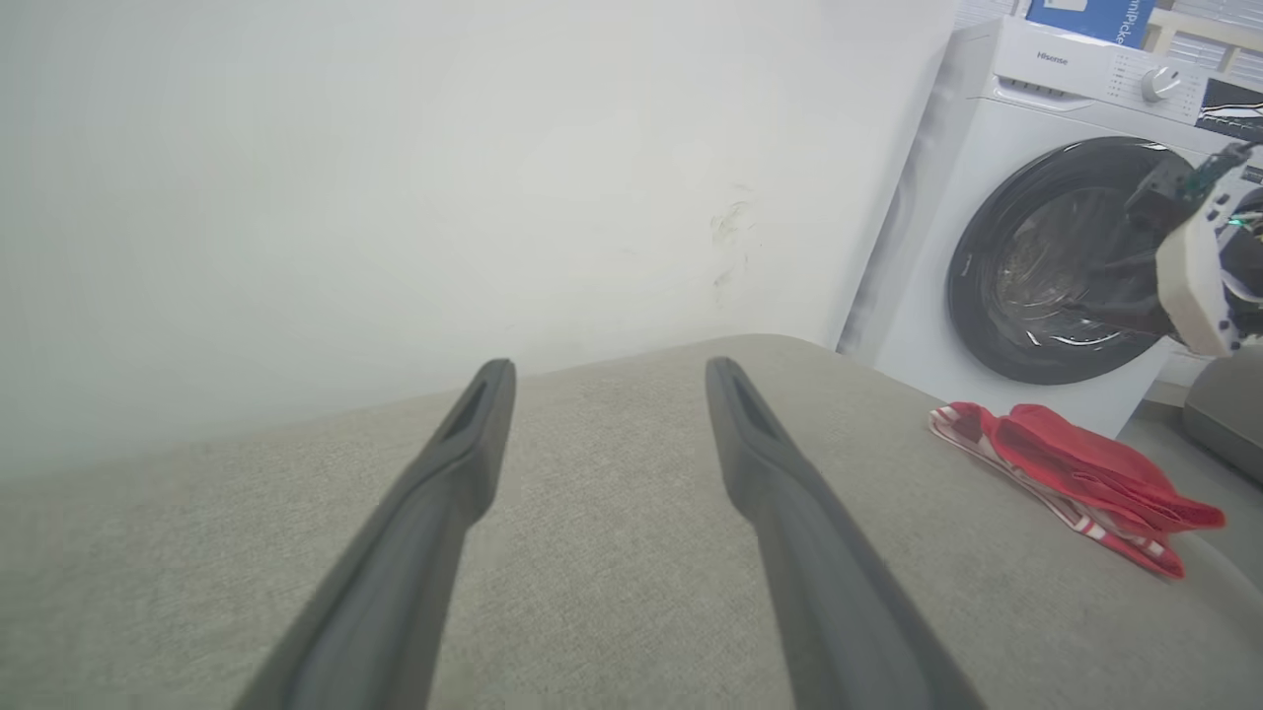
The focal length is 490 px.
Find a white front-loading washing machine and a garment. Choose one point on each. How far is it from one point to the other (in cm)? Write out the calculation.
White front-loading washing machine: at (1067, 226), depth ≈ 89.1 cm
Garment: at (1075, 472), depth ≈ 34.0 cm
Offset across the image ≈ 59.3 cm
Depth offset = 89.1 - 34.0 = 55.1 cm
Distance = sqrt(offset across the image^2 + depth offset^2) = sqrt(59.3^2 + 55.1^2) = 80.9 cm
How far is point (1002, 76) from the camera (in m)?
0.767
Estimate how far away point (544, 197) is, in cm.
53.1
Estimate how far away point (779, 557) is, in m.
0.069
